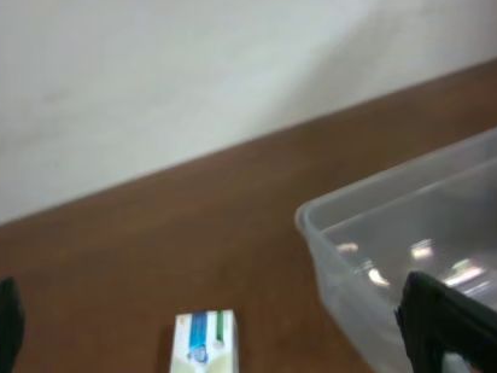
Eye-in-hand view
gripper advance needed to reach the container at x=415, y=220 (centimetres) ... 24.4
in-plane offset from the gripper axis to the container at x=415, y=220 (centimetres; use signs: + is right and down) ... [19.7, 15.1]
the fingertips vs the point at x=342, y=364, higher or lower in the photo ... higher
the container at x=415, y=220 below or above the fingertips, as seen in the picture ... above
